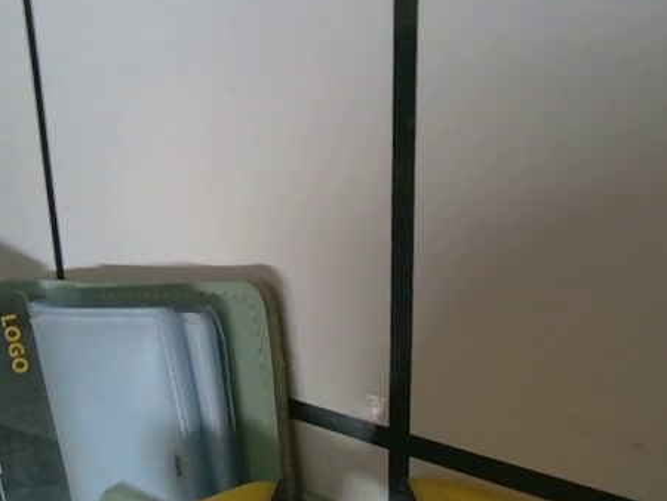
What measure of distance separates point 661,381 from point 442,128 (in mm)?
43

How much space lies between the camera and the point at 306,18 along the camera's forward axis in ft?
0.307

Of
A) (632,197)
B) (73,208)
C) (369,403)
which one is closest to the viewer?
(632,197)

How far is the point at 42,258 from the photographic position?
6.03 inches

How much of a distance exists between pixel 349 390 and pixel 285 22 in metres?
0.061

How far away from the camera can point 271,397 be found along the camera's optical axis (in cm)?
10.2

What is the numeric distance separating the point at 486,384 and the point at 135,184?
0.083 metres

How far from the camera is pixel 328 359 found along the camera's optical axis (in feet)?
0.330

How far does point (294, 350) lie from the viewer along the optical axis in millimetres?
105

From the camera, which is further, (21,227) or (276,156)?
(21,227)

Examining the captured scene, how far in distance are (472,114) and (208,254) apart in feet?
0.192

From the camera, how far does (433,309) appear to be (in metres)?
0.087

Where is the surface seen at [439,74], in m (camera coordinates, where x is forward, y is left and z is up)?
(0.082, -0.014, 0.024)

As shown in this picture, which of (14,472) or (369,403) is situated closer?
(369,403)

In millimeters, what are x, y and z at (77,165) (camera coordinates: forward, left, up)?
(137, 59, 20)

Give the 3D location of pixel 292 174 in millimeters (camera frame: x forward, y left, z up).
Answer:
(99, 7, 13)

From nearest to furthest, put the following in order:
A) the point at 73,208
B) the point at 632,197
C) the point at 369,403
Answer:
the point at 632,197
the point at 369,403
the point at 73,208

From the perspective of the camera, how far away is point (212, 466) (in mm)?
106

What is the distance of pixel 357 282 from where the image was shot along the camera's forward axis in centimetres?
9.5

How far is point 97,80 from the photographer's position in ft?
0.417

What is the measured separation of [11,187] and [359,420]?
0.117 meters

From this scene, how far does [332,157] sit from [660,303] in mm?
51

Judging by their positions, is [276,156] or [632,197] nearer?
[632,197]
